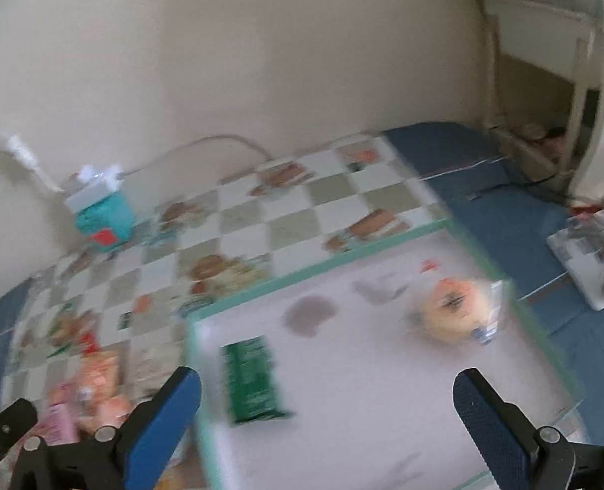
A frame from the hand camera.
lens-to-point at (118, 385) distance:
28.0 cm
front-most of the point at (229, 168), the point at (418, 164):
The point at (418, 164)
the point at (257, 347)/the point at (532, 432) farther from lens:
The point at (257, 347)
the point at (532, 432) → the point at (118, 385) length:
37.6 cm
